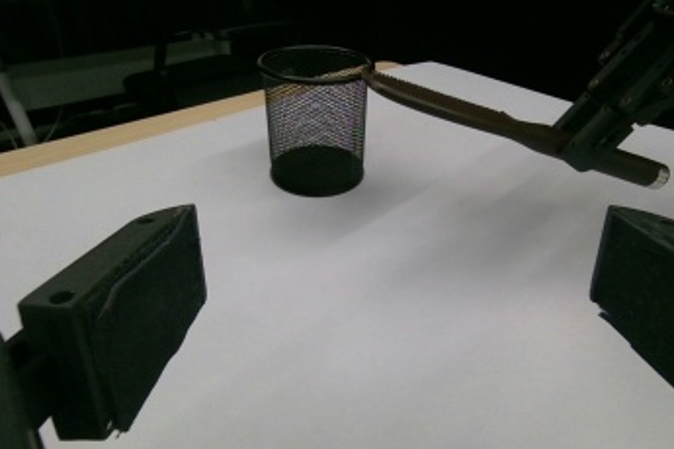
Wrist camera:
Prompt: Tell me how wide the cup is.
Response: 74 mm

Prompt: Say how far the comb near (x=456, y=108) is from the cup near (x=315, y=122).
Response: 112 mm

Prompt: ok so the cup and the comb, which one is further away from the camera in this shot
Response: The cup

